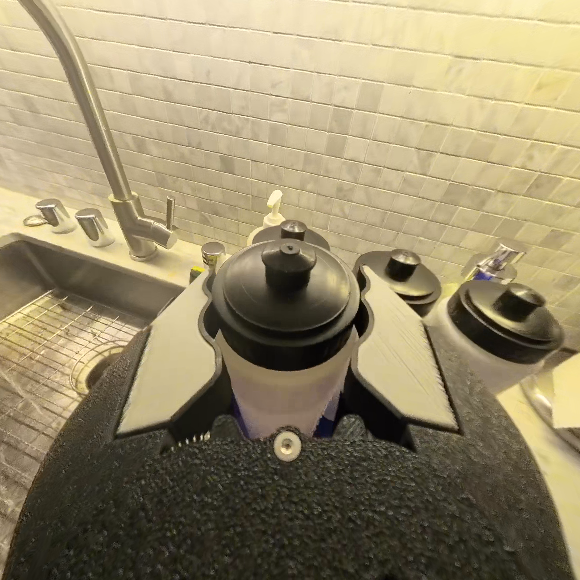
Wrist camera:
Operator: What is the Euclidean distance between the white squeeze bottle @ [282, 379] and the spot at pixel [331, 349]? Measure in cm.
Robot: About 2.4 cm, straight-line.
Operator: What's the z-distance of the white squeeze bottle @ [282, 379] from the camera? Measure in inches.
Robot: Close to 4.0 in.
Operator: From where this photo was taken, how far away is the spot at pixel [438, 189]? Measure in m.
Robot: Approximately 0.323 m.
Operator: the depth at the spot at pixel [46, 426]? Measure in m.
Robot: That's 0.415 m.
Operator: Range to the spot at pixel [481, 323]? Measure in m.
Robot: 0.158 m.
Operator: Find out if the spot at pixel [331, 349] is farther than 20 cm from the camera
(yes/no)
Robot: No
